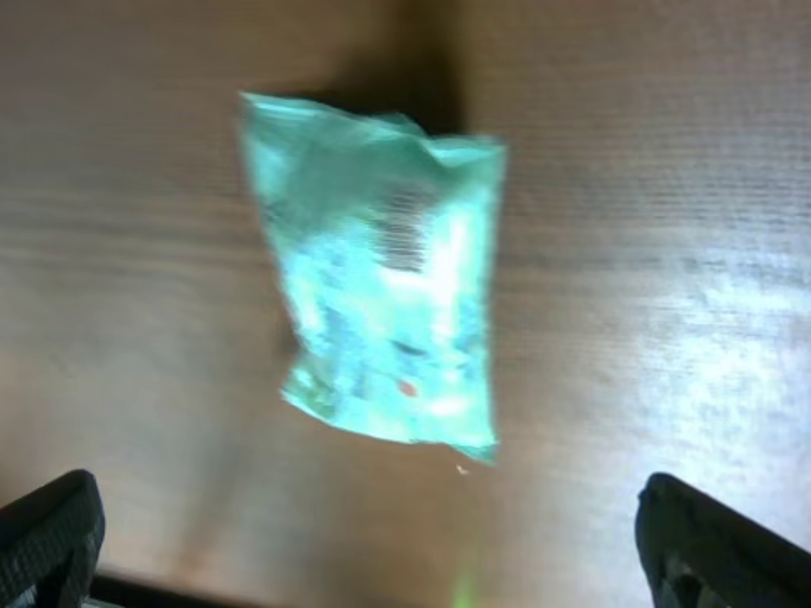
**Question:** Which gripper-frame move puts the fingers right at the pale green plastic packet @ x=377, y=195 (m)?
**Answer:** Right by 0.003m / up by 0.039m / forward by 0.063m.

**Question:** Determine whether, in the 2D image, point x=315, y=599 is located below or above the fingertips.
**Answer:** Below.

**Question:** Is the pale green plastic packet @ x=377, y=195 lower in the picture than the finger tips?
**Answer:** No.

